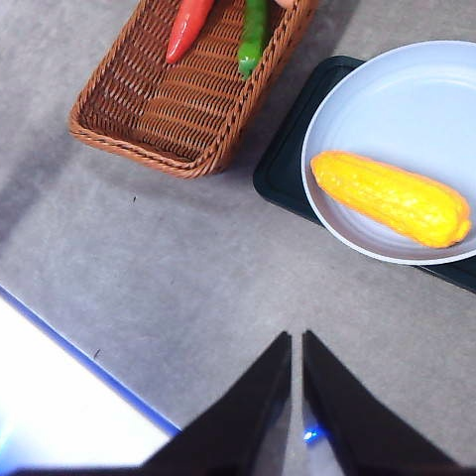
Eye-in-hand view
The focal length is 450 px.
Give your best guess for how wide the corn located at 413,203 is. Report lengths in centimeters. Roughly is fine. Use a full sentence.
The width across the corn located at 413,203 works out to 4 cm.
